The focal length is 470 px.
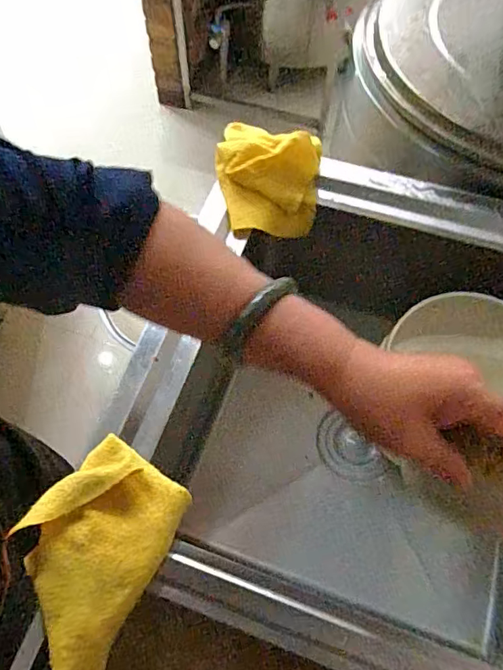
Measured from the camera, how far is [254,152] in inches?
24.69

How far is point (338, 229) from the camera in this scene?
67.0 cm

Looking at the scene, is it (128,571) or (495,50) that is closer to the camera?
(128,571)

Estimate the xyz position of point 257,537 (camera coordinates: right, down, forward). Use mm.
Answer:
(7, 289, 642)

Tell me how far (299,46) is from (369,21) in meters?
1.355

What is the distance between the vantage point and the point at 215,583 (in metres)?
0.428

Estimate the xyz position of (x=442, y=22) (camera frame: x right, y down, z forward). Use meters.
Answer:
(0.275, -0.448, 0.738)

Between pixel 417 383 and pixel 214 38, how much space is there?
187.2 centimetres

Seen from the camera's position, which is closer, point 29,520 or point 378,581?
point 29,520

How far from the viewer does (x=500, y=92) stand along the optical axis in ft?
2.208

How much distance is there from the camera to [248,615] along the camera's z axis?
417 mm

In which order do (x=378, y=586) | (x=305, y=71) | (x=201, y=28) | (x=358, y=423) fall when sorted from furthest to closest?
(x=305, y=71), (x=201, y=28), (x=378, y=586), (x=358, y=423)

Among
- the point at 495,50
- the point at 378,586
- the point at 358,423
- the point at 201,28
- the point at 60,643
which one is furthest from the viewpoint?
the point at 201,28

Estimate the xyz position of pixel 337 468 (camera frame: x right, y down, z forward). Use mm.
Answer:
(123, 203, 691)

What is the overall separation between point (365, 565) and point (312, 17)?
1.957m

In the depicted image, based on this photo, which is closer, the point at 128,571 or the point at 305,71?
the point at 128,571

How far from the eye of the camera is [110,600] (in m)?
0.395

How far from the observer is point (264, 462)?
26.97 inches

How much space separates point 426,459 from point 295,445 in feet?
1.346

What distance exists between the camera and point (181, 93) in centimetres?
197.5

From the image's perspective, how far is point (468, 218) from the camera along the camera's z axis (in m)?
0.651

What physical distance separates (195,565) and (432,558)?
36.1 cm

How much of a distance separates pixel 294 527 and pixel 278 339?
45.7cm
